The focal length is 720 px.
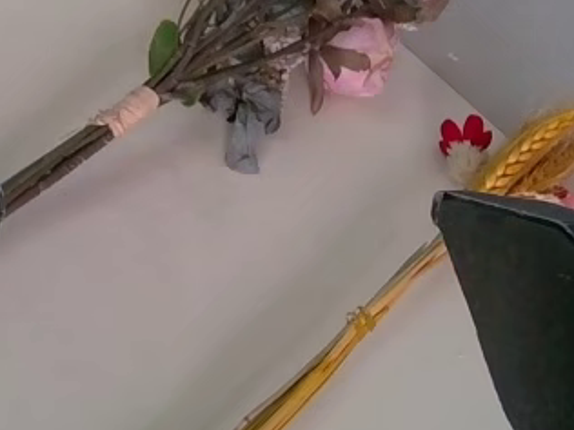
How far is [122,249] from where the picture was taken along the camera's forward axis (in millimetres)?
274

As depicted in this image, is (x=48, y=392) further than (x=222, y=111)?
No

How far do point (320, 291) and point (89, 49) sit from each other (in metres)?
0.15

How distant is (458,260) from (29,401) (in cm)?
17.4

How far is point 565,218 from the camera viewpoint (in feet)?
0.28

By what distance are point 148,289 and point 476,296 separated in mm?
185

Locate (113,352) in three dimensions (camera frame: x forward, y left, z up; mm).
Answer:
(252, 61, -48)

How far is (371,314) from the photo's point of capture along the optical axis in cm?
29.5

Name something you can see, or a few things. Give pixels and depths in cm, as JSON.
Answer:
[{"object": "bouquets", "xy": [280, 37], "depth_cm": 30.1}]

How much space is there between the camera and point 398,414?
282 millimetres

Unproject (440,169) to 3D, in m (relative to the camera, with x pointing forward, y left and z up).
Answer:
(0.362, -0.072, 0.023)

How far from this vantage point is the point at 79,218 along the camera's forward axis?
274mm

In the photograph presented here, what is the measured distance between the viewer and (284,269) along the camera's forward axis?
29.8 centimetres

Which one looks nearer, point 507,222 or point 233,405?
point 507,222

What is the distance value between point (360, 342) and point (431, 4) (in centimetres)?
15.5

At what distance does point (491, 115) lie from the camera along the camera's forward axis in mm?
401

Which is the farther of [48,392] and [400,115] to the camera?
[400,115]

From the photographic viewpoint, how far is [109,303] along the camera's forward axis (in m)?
0.26
